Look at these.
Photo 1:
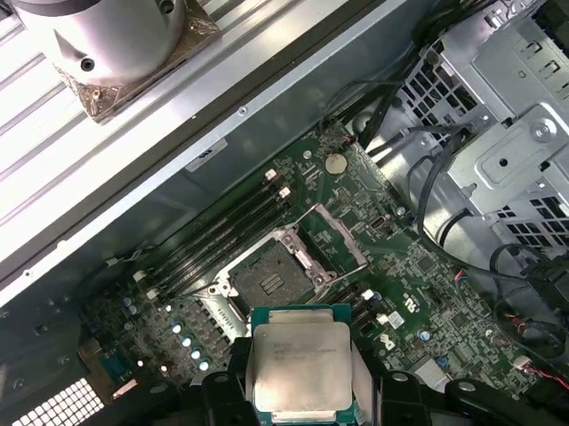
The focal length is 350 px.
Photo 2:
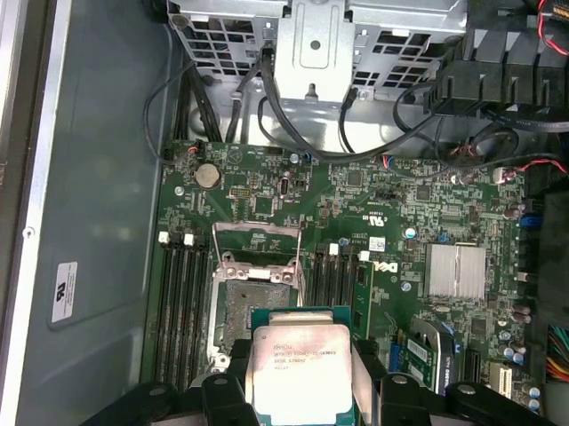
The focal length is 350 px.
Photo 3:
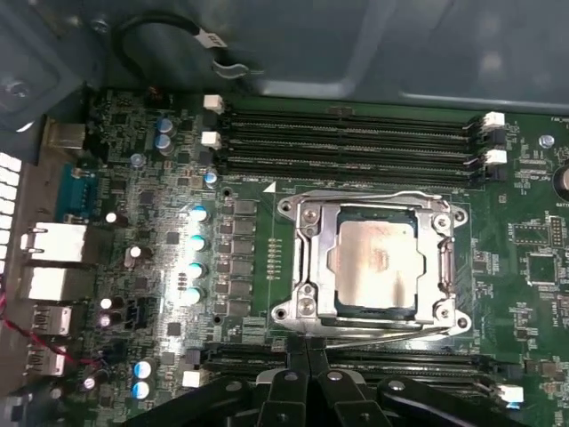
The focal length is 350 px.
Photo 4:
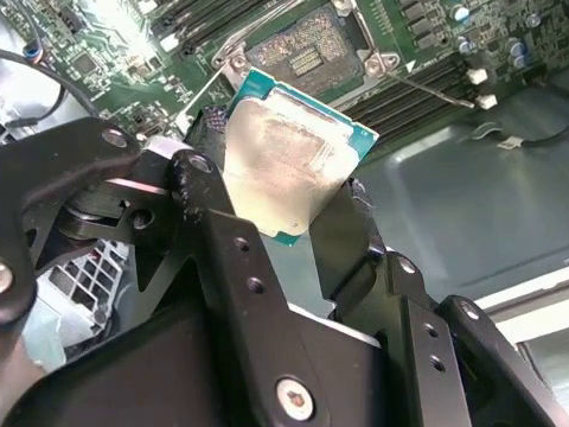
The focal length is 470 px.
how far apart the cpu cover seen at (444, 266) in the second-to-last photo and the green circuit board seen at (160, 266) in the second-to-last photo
0.147 m.
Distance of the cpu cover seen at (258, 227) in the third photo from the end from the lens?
0.294 m.
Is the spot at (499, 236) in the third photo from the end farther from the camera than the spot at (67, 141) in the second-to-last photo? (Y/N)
Y.
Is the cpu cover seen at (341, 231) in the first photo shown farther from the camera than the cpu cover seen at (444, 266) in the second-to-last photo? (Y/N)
Y.
